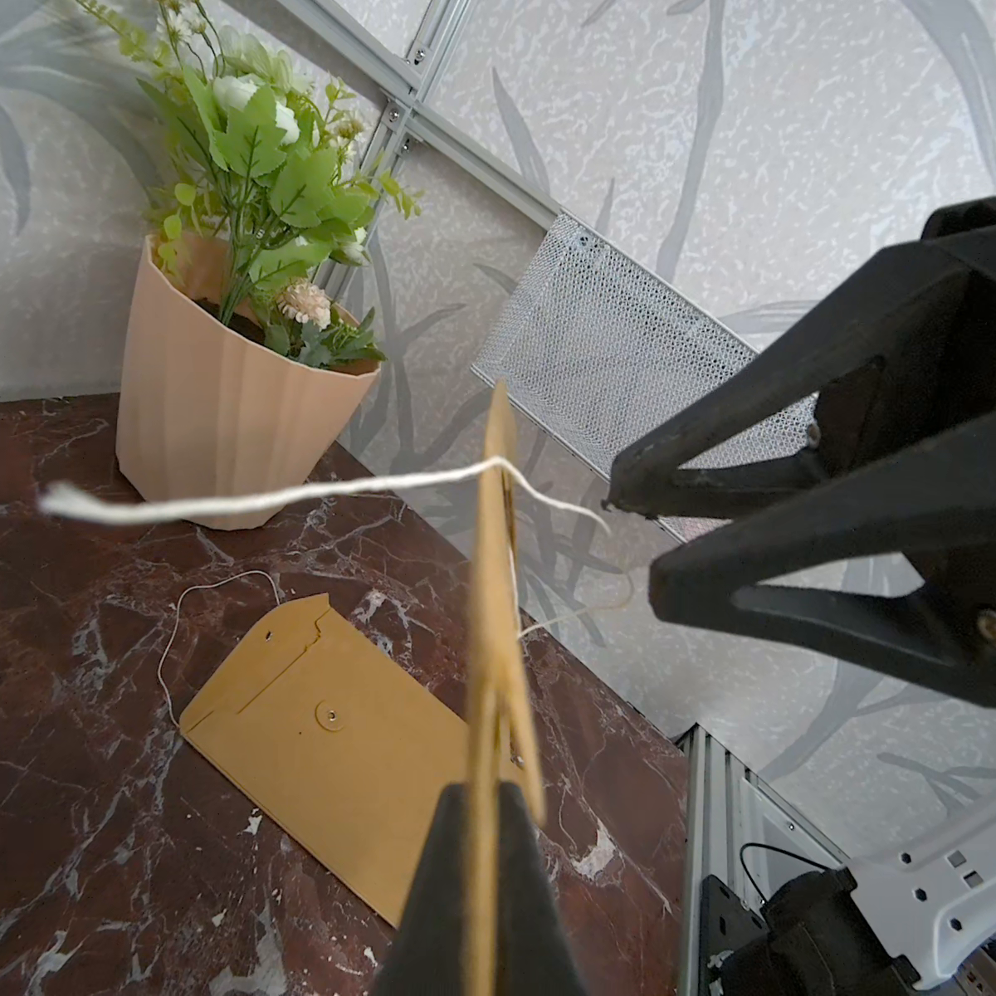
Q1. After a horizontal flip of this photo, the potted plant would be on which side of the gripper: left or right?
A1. Right

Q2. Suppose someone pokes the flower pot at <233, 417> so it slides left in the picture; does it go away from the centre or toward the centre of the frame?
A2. Away from the centre

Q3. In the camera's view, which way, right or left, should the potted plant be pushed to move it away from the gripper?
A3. Left

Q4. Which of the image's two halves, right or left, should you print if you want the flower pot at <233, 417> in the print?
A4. Left

